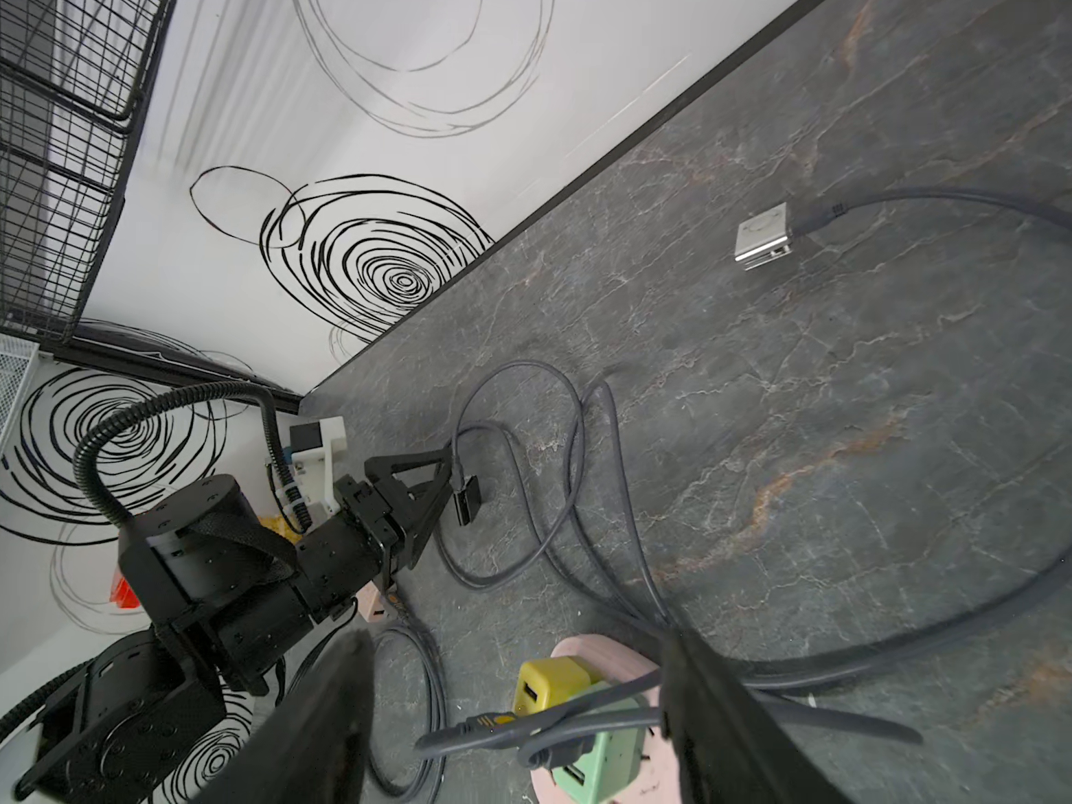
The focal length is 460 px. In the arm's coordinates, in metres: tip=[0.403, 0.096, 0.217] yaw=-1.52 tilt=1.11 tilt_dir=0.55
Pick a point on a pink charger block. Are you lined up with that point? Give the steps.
Pink charger block: pixel (616, 662)
Spot straight below the gripper: (808, 639)
Error right in the image ≈ -0.097 m
Error up in the image ≈ -0.012 m
Image right, in the arm's axes = (cos(yaw), sin(yaw)) = (cos(-1.52), sin(-1.52)) = (0.051, -0.999)
Image up, in the arm's axes = (-sin(yaw), cos(yaw)) = (0.999, 0.051)
Move = error right × image right + error up × image up = -0.097 × (0.051, -0.999) + (-0.012) × (0.999, 0.051) = (-0.017, 0.096) m
Target = tip + move = (0.403, 0.096) + (-0.017, 0.096) = (0.386, 0.192) m
Length of the move = √((-0.017)² + 0.096²) = 0.097 m
Lined up (within 0.02 m)? 0.097 ≥ 0.02, so no
